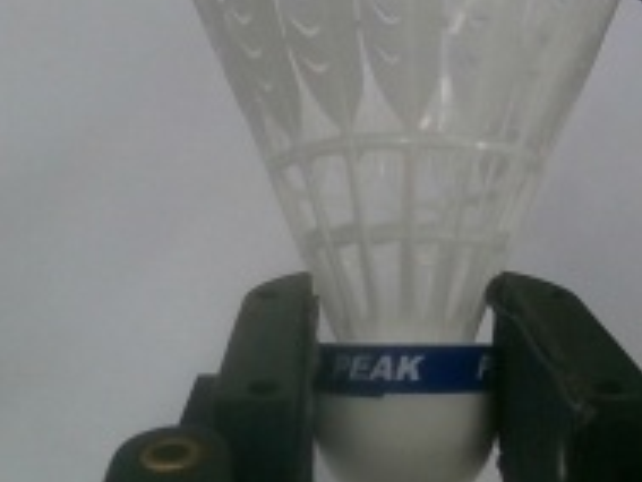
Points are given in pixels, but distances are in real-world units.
As the crow flies, pixel <56, 402> to pixel <103, 8> is 14.6 centimeters.
Straight-line distance, pixel <215, 276> to pixel <32, 66>: 9.5 centimeters.
A straight line from pixel <174, 39> to pixel <341, 313> would be 20.6 centimeters long.
Of pixel <215, 276> and pixel <56, 402>, the shallower in depth is pixel <56, 402>.
The distance from the camera to pixel <341, 313> comes out to 9.7 centimeters.
